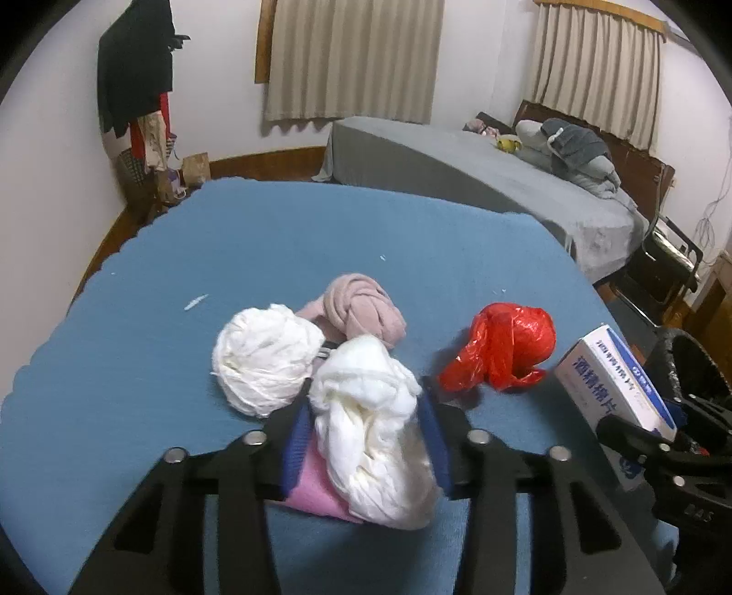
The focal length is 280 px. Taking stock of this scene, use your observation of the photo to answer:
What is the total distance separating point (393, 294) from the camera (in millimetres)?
218

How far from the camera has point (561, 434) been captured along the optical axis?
0.14 metres

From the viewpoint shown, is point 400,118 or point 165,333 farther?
point 400,118

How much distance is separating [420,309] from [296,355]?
0.11 metres

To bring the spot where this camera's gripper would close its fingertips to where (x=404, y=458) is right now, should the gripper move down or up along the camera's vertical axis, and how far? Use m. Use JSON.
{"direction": "down", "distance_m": 0.019}

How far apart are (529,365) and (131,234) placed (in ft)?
6.08

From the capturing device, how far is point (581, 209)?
29.81 inches

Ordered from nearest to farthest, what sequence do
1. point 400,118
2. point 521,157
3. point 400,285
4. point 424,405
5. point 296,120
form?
point 424,405 → point 400,285 → point 521,157 → point 296,120 → point 400,118

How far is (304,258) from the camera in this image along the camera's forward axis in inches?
9.59

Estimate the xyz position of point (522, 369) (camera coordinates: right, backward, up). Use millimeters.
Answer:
(100, -155, -36)

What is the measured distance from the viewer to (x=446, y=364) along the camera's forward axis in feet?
0.57

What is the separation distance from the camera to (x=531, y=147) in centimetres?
141.5

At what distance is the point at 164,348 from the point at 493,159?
1439 millimetres

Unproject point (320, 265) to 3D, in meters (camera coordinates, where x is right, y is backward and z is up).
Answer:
(-0.039, -0.237, 0.040)

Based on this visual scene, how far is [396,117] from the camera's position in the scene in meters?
2.14

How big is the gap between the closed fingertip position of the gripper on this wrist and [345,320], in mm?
42

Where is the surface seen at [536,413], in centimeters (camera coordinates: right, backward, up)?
(11.1, -14.9, -6.6)

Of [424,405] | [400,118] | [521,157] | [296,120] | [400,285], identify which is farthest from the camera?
[400,118]

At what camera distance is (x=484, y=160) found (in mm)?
1024

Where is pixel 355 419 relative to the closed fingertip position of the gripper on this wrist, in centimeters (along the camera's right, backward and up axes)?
(-0.3, 3.7, -0.3)

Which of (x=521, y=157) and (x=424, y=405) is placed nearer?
(x=424, y=405)

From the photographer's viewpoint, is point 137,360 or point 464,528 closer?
point 464,528

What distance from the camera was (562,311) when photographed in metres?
0.23

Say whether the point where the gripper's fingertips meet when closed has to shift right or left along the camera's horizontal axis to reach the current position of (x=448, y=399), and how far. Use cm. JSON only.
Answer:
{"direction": "right", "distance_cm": 4.9}

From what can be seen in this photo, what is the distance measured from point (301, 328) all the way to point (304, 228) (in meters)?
0.18

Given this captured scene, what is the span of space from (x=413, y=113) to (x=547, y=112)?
1.39 m

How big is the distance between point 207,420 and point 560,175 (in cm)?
192.9
